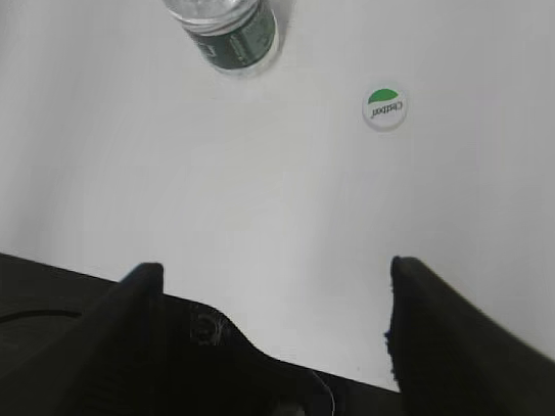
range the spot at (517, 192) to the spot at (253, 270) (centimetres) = 18.9
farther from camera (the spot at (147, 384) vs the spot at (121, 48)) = spot at (121, 48)
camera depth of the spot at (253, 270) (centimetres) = 36.3
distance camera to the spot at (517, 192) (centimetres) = 33.8
